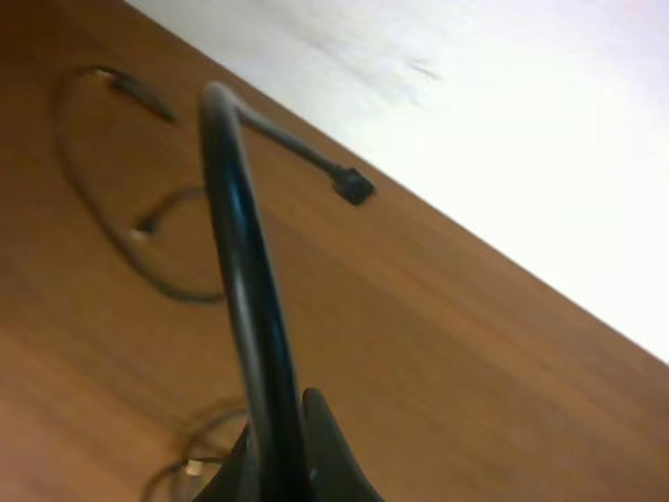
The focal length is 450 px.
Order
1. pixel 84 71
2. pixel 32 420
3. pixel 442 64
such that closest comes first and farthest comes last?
pixel 32 420 → pixel 442 64 → pixel 84 71

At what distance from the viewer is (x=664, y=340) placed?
2.044ft

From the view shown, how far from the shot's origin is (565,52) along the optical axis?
0.410 meters

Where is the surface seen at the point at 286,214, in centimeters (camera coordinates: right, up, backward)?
(-6.2, 4.7, -57.1)

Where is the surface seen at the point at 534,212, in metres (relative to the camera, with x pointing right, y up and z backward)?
(0.241, 0.046, -0.564)

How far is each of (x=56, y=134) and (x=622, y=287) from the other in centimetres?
72.1

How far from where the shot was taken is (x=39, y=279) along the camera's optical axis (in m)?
0.451

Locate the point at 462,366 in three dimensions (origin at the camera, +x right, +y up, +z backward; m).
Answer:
(0.154, -0.140, -0.562)

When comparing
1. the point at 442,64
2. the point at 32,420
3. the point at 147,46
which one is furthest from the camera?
the point at 147,46

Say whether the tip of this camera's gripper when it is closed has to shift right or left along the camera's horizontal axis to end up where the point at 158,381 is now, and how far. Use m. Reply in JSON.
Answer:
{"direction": "left", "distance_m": 0.173}

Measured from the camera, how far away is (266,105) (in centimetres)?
62.8

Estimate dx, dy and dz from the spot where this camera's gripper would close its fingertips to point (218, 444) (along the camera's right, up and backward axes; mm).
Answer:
(-109, -160, -350)

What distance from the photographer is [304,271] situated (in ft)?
1.798

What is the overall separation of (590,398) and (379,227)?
1.136ft

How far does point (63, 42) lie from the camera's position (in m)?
0.568

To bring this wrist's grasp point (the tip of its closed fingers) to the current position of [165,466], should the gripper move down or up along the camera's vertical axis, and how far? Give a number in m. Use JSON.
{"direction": "down", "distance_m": 0.174}

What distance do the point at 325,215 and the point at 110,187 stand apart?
10.33 inches

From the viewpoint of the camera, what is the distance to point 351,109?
1.902 feet

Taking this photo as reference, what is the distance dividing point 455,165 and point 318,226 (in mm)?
185

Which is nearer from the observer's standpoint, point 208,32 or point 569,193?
point 569,193

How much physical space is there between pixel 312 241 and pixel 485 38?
0.939ft

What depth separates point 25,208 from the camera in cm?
47.4

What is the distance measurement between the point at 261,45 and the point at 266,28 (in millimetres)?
28

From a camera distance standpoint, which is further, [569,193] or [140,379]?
[569,193]

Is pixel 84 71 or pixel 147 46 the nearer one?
pixel 84 71

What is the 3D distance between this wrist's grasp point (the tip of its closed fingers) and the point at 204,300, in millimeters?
425

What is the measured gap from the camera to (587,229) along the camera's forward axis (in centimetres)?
54.5
